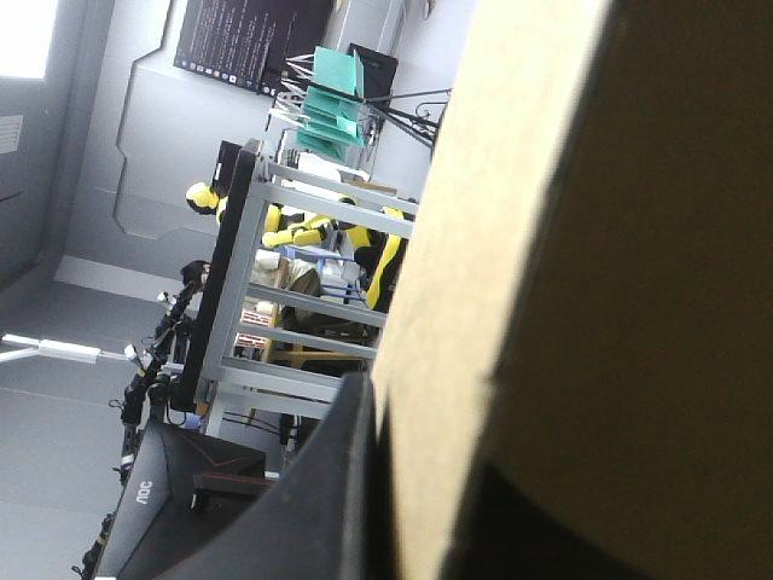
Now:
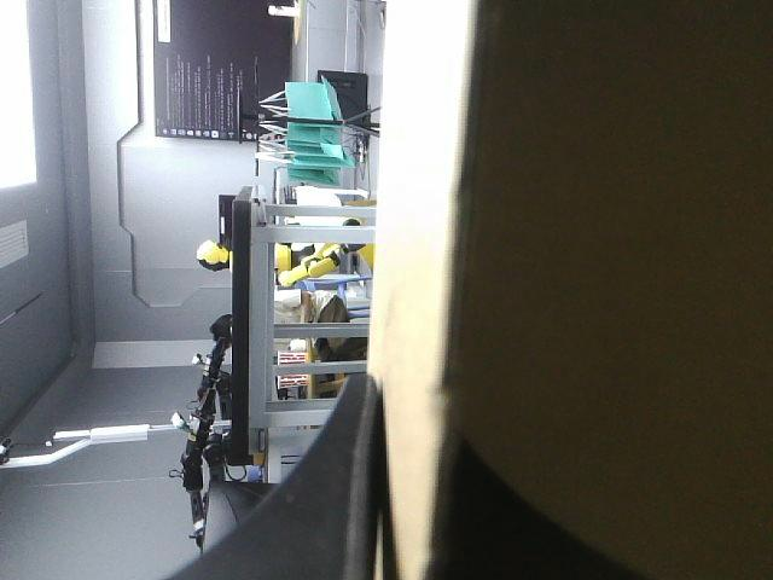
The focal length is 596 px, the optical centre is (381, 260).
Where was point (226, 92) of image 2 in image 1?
[254, 40]
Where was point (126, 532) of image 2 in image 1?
[50, 448]
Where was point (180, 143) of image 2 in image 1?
[196, 79]
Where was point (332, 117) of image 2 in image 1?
[354, 93]
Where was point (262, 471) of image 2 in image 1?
[202, 422]
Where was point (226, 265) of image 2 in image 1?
[213, 211]
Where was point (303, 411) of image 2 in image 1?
[256, 373]
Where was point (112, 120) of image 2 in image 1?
[134, 39]
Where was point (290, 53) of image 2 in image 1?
[328, 18]
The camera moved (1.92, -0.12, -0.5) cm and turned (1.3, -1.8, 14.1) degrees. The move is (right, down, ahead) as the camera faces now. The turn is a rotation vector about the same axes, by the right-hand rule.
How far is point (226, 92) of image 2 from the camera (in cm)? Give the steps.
Match in image 1: (254, 40)
Lens distortion: small
Corrected for the turn = (254, 40) rotated by (-1.3, 1.8, -14.1) degrees = (227, 91)
Disparity in x = 227 − 226 = 1 px, too small to triangulate
Depth ≈ 523.4 cm
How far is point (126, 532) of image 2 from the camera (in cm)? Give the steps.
Match in image 1: (50, 448)
Lens distortion: small
Corrected for the turn = (50, 448) rotated by (-1.3, 1.8, -14.1) degrees = (128, 532)
Disparity in x = 128 − 126 = 2 px, too small to triangulate
Depth ≈ 348.2 cm
